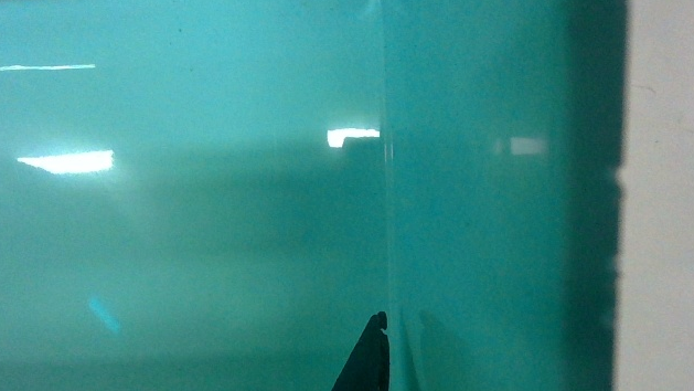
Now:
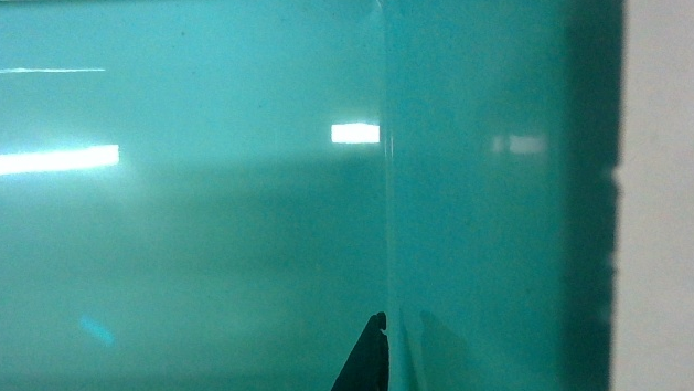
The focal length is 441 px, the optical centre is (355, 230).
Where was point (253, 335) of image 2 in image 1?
[249, 326]
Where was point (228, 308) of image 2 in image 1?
[224, 299]
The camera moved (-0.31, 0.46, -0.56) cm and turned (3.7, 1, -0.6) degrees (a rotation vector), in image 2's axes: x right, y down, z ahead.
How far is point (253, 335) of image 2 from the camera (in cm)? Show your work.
In image 1: (249, 326)
Lens distortion: small
Without the rotation = (249, 326) rotated by (-3.7, -1, 0.6) degrees = (238, 356)
Shift in y = 356 - 335 = 21 px
Pixels from centre = 356 - 230 = 126 px
Depth = (focal length · move down - pixels from centre · move ahead) / shift = (441 · 0.46 - 126 · (-0.56)) / 21 = (202.86 - (-70.56)) / 21 = 273.42 / 21 = 13.0 cm
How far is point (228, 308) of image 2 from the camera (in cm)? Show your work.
In image 1: (224, 299)
Lens distortion: small
Without the rotation = (224, 299) rotated by (-3.7, -1, 0.6) degrees = (213, 328)
Shift in y = 328 - 308 = 20 px
Pixels from centre = 328 - 230 = 98 px
Depth = (focal length · move down - pixels from centre · move ahead) / shift = (441 · 0.46 - 98 · (-0.56)) / 20 = (202.86 - (-54.88)) / 20 = 257.74 / 20 = 12.9 cm
